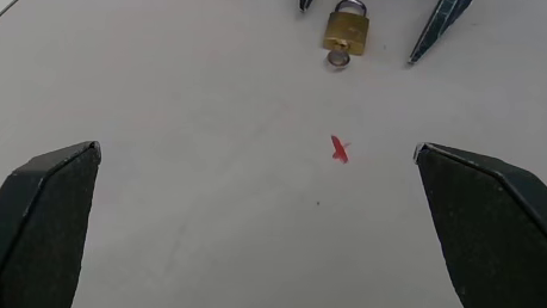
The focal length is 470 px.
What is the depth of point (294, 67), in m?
0.26
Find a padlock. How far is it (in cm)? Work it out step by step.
Position in the image: (347, 31)
Endpoints: (326, 28), (365, 36)
Apparent size = √((365 - 326)² + (36 - 28)²) = 40 px
Real size ≈ 2.2 cm
Depth = focal length × real size / apparent size = 470 × 2.2 / 40 = 25.9 cm
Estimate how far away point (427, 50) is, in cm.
25.4
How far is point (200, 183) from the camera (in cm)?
22.1
